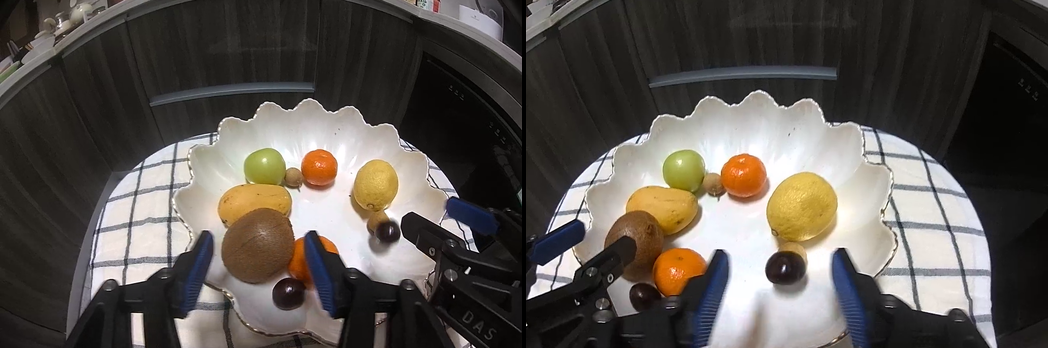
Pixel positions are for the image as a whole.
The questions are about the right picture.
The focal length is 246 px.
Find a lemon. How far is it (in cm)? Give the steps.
Position in the image: (801, 206)
Opposite edges: (768, 224), (834, 191)
Size in pixels = sqrt((834 - 768)**2 + (224 - 191)**2) = 74 px
Real size ~ 6.1 cm
Depth = focal length * real size / size in pixels = 246 * 6.1 / 74 = 20.3 cm
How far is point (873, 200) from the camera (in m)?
0.19
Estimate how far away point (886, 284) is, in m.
0.20
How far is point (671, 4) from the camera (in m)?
0.47
